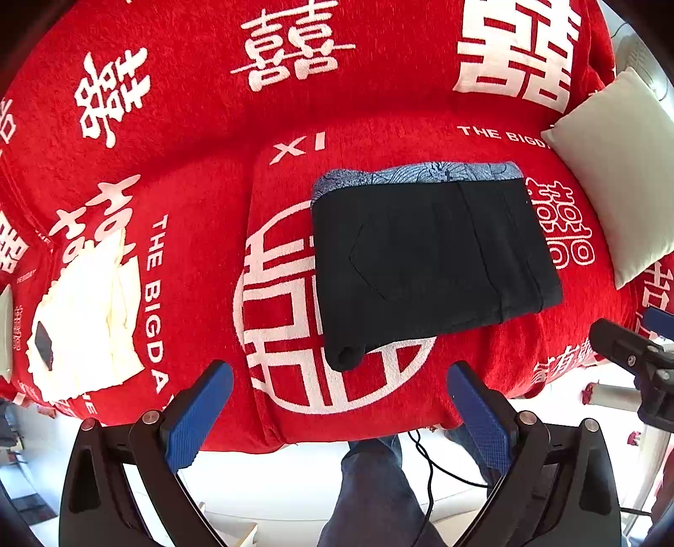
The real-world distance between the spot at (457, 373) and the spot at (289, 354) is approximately 24 centimeters.
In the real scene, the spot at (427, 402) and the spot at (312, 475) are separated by 68 centimeters, point to point.
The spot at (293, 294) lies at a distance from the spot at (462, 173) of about 26 centimeters.
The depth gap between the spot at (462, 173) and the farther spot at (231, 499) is 42 centimeters.
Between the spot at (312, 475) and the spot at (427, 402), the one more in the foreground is the spot at (427, 402).
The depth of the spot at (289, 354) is 31 centimeters.
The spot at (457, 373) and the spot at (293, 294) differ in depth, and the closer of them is the spot at (457, 373).
